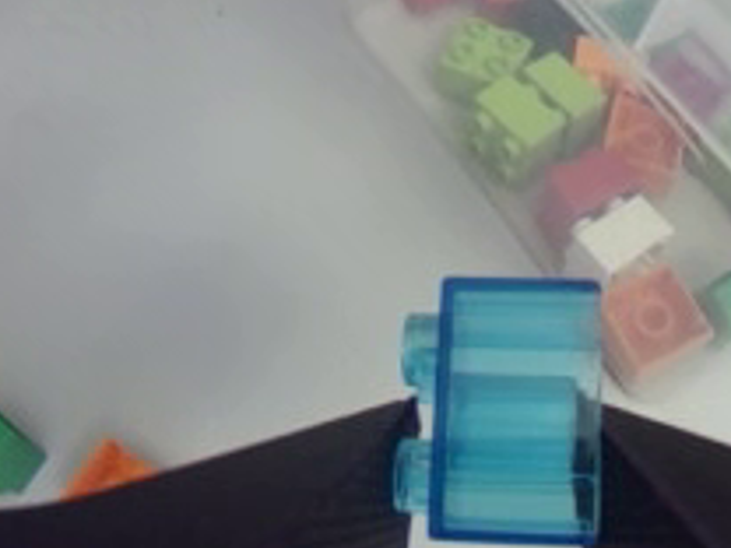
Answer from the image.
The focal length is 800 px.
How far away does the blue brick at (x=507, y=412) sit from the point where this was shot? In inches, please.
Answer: around 3.7 inches
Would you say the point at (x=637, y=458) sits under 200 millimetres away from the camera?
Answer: yes
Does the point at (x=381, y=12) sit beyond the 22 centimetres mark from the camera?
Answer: yes
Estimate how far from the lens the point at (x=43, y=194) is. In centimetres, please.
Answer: around 32.6 centimetres
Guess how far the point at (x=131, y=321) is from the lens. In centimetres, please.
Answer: around 29.8 centimetres
